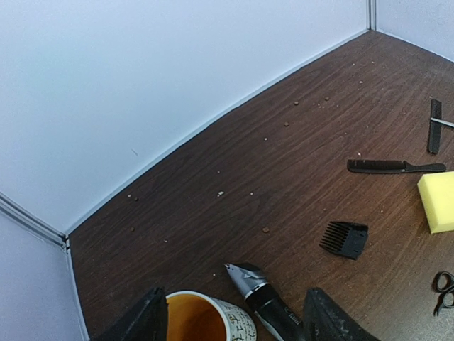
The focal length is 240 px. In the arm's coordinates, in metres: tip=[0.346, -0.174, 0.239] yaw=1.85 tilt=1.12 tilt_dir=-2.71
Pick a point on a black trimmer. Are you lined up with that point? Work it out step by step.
Black trimmer: at (273, 311)
Going straight down, the gripper lands at: (286, 323)
Offset right in the image ≈ -0.014 m
Offset up in the image ≈ 0.016 m
Image right, in the arm's axes = (cos(yaw), sin(yaw)) = (cos(1.85), sin(1.85)) = (-0.276, 0.961)
Image up, in the arm's axes = (-sin(yaw), cos(yaw)) = (-0.961, -0.276)
Move = offset right × image right + offset up × image up = -0.014 × (-0.276, 0.961) + 0.016 × (-0.961, -0.276) = (-0.012, -0.018) m
Goal = tip + move = (0.346, -0.174) + (-0.012, -0.018) = (0.334, -0.192) m
Length of the move = √((-0.012)² + (-0.018)²) = 0.022 m
Lined up (within 0.02 m)? 0.022 ≥ 0.02, so no
